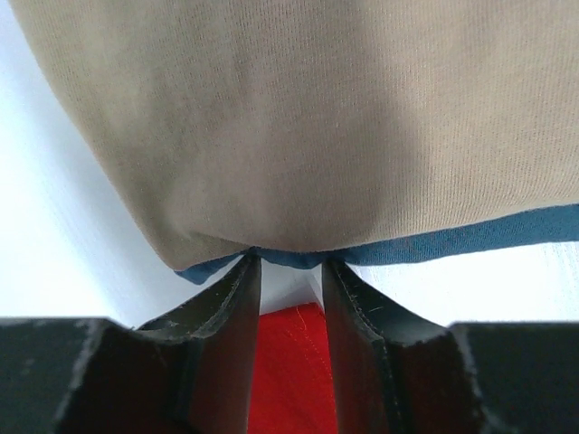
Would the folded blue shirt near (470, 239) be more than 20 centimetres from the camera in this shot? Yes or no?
No
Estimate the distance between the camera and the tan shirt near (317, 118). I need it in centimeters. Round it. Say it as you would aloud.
Eight centimetres
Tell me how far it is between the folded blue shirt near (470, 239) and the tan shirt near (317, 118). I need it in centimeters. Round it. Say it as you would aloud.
Seven centimetres
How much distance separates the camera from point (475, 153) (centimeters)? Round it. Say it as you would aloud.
Eight centimetres
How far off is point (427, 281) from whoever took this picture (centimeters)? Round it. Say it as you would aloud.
Fifteen centimetres
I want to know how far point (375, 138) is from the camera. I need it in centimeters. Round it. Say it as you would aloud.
Eight centimetres
